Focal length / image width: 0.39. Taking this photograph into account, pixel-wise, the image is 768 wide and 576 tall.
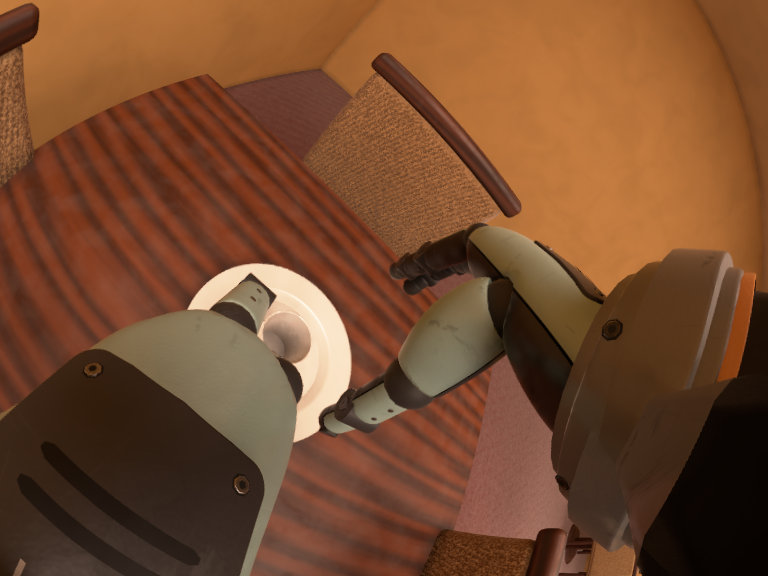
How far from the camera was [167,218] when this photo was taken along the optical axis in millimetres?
348

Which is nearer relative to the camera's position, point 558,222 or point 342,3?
point 342,3

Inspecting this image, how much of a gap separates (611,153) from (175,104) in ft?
9.502

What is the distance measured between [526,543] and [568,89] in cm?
273.1

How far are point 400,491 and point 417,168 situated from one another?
27.01 inches

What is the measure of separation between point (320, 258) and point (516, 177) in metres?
2.479

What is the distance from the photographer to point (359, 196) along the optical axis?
78.0 cm

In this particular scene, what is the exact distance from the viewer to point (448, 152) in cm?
61.6

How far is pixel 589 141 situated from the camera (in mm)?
1879

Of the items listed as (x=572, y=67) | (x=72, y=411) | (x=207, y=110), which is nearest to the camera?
(x=72, y=411)

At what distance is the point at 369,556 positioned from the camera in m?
0.341

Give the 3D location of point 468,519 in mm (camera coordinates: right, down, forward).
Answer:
(536, 1469, 1426)

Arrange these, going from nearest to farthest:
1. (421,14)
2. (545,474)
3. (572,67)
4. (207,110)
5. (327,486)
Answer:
(327,486), (207,110), (572,67), (421,14), (545,474)

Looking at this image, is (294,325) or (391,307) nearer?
(294,325)

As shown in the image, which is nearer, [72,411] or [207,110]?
[72,411]

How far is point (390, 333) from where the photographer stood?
561mm

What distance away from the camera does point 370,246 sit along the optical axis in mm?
616

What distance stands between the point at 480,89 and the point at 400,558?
2.770 meters

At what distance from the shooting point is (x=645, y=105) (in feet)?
4.653

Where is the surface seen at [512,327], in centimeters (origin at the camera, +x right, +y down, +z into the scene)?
(3.1, 0.9, 6.6)

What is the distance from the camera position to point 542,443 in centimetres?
236.5

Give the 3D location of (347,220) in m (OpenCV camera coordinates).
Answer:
(-0.076, -0.140, 0.599)

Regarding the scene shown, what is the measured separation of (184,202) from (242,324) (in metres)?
0.442
